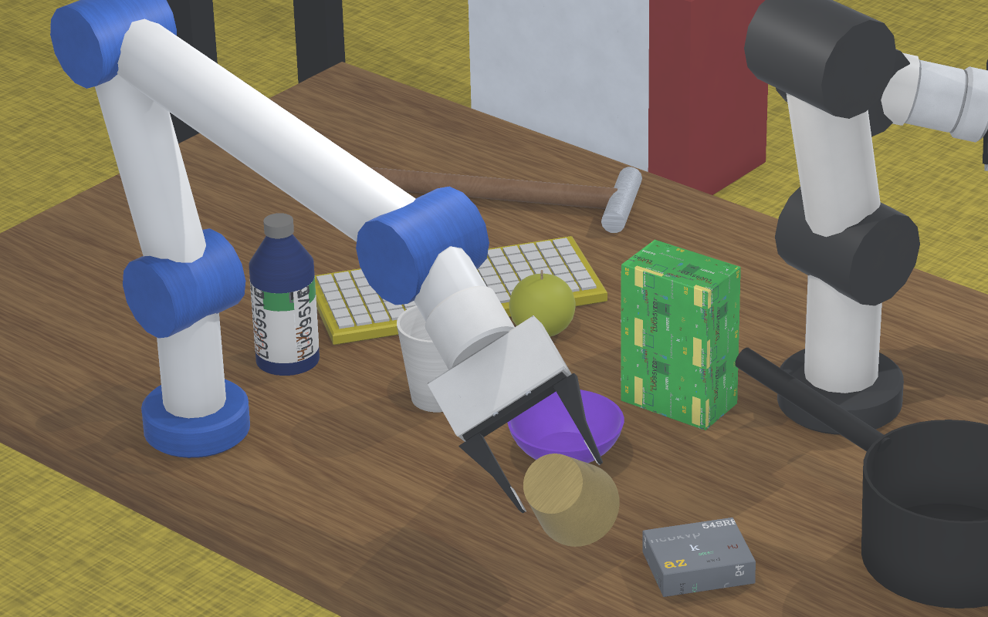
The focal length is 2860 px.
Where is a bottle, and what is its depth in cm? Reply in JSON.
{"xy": [283, 301], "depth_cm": 290.2}
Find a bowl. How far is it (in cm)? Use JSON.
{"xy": [561, 432], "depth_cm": 283.5}
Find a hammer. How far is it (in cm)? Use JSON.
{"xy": [531, 191], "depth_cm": 324.2}
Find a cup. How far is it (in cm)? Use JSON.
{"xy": [571, 499], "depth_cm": 240.5}
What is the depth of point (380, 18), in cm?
547.5
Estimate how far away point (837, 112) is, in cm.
261.7
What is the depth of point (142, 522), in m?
4.025
